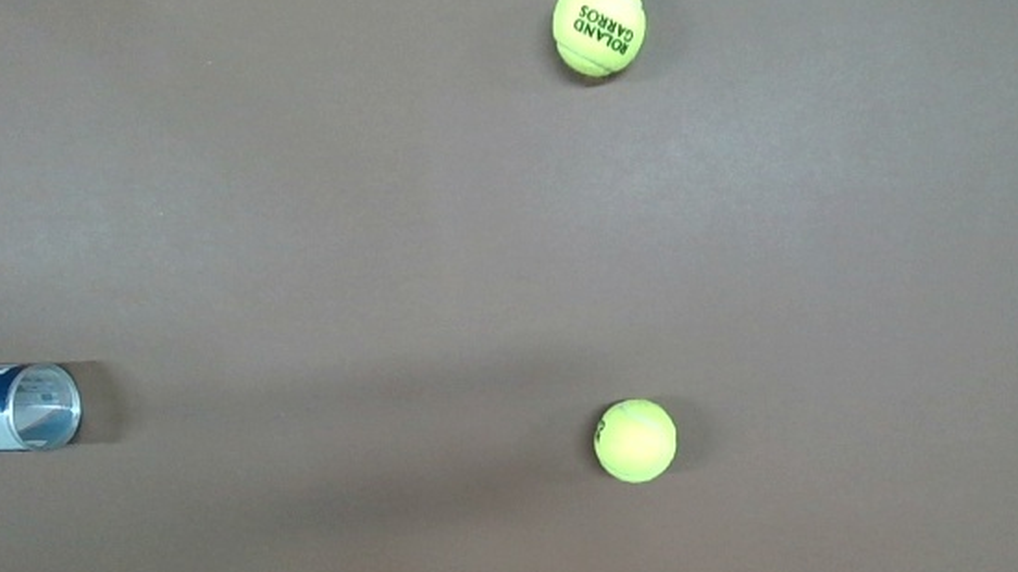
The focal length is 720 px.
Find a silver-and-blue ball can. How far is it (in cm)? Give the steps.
Pixel: (28, 408)
Edge pixels: (30, 365), (30, 450)
Size in the image = 450 - 365 = 85 px
Real size ≈ 7.0 cm
Distance = focal length * real size / size in the image = 720 * 7.0 / 85 = 59.3 cm
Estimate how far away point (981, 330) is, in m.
0.60
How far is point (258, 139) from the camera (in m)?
0.58
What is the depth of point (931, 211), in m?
0.58
